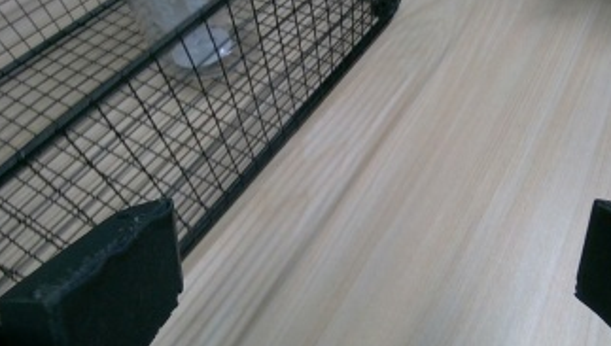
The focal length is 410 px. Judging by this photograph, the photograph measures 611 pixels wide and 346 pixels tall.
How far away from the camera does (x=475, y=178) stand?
0.226 meters

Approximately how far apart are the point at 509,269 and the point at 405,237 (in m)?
0.053

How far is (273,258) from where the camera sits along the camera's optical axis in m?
0.213

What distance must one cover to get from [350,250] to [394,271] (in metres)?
0.025

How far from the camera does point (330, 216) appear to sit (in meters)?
0.223

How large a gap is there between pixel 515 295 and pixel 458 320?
0.031 m

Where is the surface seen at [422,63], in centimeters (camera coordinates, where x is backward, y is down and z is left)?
(-28.6, -7.7, -8.3)

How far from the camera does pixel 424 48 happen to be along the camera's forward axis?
0.965 feet

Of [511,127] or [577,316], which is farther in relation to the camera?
[511,127]

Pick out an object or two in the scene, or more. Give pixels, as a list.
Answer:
- basket wall (131,101)

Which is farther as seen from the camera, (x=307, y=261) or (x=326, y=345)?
(x=307, y=261)

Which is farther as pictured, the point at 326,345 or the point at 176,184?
the point at 176,184

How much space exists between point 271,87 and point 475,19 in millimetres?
167

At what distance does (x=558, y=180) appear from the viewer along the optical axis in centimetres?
21.9

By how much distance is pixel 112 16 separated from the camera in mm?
348

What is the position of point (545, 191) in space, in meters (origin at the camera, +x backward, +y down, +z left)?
(-0.216, 0.010, -0.133)

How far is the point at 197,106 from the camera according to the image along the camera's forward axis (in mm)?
278

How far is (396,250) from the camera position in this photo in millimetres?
207
